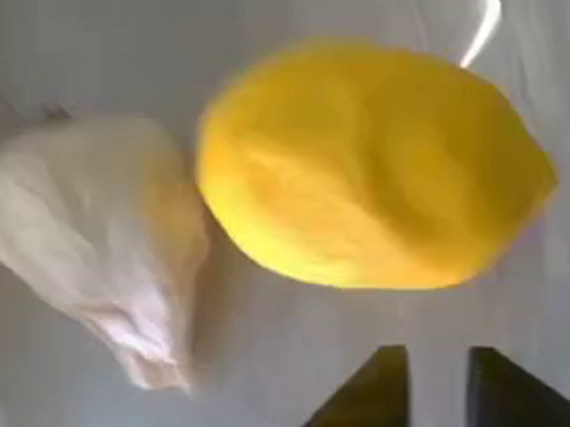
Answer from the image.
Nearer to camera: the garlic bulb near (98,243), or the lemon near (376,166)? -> The lemon.
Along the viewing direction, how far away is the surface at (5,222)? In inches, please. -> 5.7 in.
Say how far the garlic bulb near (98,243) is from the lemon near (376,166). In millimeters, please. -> 58 mm.
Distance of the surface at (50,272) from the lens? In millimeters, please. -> 141 mm.
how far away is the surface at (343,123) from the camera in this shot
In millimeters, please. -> 118 mm.
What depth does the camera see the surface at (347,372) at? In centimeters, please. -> 15.7 cm.
